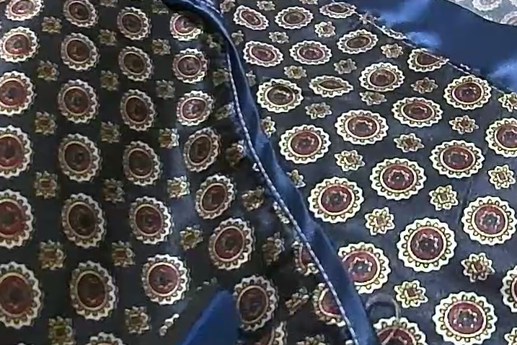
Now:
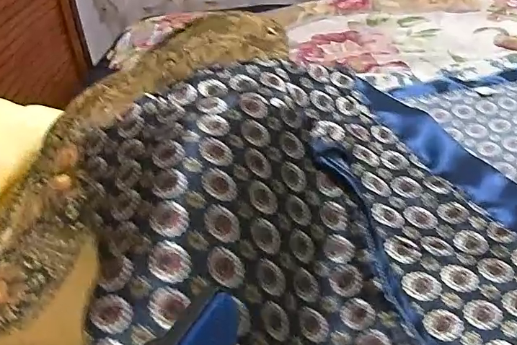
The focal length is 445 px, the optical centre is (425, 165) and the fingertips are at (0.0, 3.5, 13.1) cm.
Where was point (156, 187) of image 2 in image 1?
out of view
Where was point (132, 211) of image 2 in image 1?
out of view
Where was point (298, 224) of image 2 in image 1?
[132, 81]
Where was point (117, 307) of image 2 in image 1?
out of view
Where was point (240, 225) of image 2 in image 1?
[37, 91]
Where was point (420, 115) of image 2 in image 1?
out of view
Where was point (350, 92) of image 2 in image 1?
out of view
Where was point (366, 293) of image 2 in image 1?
[227, 164]
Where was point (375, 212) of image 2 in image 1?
[246, 52]
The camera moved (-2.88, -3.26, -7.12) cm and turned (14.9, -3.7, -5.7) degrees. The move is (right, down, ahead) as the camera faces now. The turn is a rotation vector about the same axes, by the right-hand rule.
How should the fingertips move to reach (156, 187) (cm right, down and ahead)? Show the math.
Same point in image 1: out of view, so can't triangulate
Depth by eye ≈ 16.2 cm
Right of the camera ≈ -11.3 cm
Down from the camera ≈ 0.9 cm
Offset = (right, down, depth) - fingertips = (-11.3, 0.9, 16.2) - (0.0, 3.5, 13.1) = (-11.3, -2.6, 3.1) cm
Between the fingers? no
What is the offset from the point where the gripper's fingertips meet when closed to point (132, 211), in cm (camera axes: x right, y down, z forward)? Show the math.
Same point in image 1: out of view, so can't triangulate
Depth by eye ≈ 15.4 cm
Right of the camera ≈ -12.1 cm
Down from the camera ≈ 1.9 cm
Offset = (right, down, depth) - fingertips = (-12.1, 1.9, 15.4) - (0.0, 3.5, 13.1) = (-12.1, -1.6, 2.3) cm
Between the fingers? no
